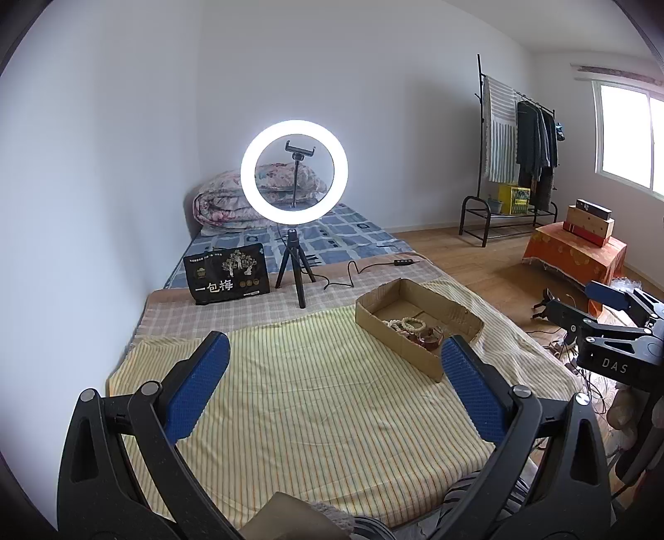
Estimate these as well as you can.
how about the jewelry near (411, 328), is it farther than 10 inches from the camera yes
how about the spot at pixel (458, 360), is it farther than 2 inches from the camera yes
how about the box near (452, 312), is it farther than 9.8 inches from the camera yes
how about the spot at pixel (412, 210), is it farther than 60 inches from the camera yes
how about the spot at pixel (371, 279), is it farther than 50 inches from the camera no
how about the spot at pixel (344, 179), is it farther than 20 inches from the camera yes
